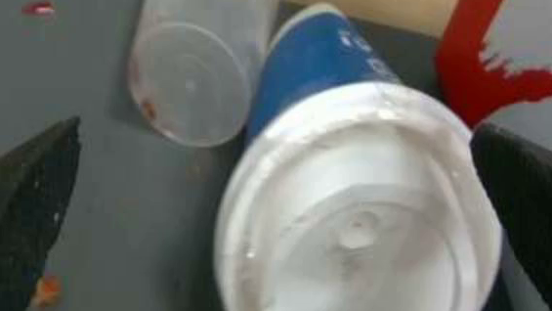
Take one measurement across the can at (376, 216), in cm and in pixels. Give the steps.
Real span: about 8.1 cm
Edge pixels: (234, 171), (499, 256)
Span in pixels = sqrt((499 - 234)^2 + (256 - 171)^2) = 278 px
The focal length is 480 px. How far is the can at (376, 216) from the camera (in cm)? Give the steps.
Depth = focal length * real span / span in pixels = 480 * 8.1 / 278 = 14.0 cm
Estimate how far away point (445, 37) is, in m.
0.294
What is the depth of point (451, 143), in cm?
13.4
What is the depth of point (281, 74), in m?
0.198
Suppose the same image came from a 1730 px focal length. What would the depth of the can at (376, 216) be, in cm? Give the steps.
Depth = focal length * real span / span in pixels = 1730 * 8.1 / 278 = 50.4 cm
